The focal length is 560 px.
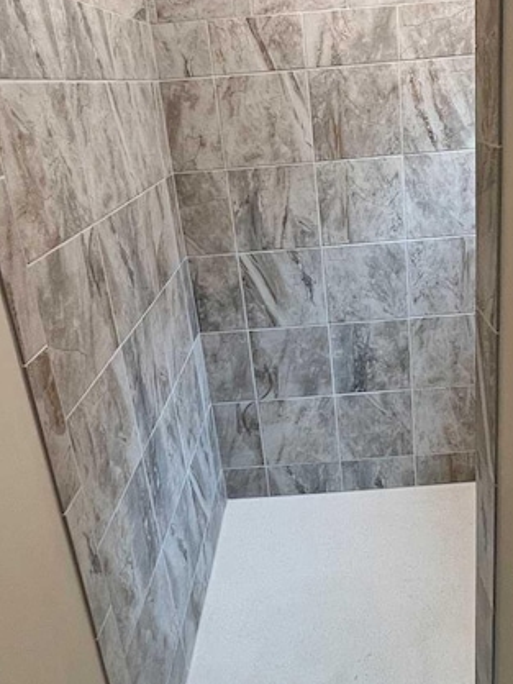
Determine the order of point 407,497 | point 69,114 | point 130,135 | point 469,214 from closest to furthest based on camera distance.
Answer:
1. point 69,114
2. point 130,135
3. point 469,214
4. point 407,497

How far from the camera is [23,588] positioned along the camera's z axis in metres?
0.89

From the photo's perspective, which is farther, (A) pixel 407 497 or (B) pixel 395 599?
(A) pixel 407 497

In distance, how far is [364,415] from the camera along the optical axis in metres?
2.02

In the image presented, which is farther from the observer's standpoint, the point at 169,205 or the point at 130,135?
the point at 169,205

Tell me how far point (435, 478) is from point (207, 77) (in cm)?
160

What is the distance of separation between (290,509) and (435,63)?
1.59 m

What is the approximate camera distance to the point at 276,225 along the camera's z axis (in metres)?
1.78

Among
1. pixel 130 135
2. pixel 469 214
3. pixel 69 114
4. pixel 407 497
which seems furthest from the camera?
pixel 407 497

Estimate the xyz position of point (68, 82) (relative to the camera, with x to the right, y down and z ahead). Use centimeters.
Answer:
(-36, -51, 108)

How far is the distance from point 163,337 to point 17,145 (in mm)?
754

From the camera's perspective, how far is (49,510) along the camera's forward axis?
0.97 meters

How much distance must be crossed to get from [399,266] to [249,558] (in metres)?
1.07

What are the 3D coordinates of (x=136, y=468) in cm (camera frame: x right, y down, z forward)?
(-25, 26, 134)

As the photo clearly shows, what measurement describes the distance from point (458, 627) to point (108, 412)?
115 cm

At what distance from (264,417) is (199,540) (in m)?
0.45

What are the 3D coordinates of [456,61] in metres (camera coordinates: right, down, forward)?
(0.60, -0.84, 1.50)

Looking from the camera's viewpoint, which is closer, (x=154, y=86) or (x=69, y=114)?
(x=69, y=114)

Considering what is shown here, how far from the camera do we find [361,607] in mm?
1744

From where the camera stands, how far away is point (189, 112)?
1.66 meters

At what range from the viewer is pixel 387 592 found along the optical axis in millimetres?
1769

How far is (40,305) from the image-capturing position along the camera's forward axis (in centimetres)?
95

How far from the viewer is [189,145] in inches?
67.0
